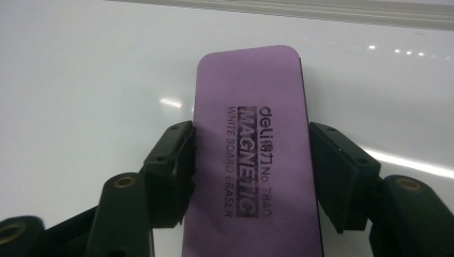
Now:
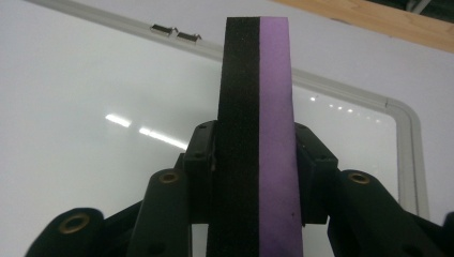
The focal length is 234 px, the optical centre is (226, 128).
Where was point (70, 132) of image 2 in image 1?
[123, 127]
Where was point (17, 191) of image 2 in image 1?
[87, 194]
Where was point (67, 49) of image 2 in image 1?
[106, 38]
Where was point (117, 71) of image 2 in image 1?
[158, 51]
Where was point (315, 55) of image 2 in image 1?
out of view
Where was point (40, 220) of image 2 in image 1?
hidden
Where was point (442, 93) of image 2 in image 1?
out of view
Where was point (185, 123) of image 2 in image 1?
hidden
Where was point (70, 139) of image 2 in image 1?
[124, 136]
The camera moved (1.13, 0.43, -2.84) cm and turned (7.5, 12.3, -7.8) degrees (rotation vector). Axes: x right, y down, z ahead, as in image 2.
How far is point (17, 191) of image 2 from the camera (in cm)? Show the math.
In image 1: (87, 194)
Lens distortion: small
Without the rotation = (87, 194) rotated by (-7.5, -12.3, 7.8) degrees = (-14, 216)
Shift in x = -14 - 17 = -31 px
Pixels from centre = -14 - 226 = -240 px
Depth = (focal length * move right - pixels from centre * move ahead) / shift = (234 * 1.13 - (-240) * (-2.84)) / (-31) = (264.42 - 681.6) / (-31) = -417.18 / (-31) = 13.5 cm
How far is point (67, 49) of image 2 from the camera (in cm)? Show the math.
In image 1: (106, 38)
Lens distortion: small
Without the rotation = (106, 38) rotated by (-7.5, -12.3, 7.8) degrees = (55, 42)
Shift in x = 55 - 67 = -12 px
Pixels from centre = 55 - 226 = -171 px
Depth = (focal length * move right - pixels from centre * move ahead) / shift = (234 * 1.13 - (-171) * (-2.84)) / (-12) = (264.42 - 485.64) / (-12) = -221.22 / (-12) = 18.4 cm
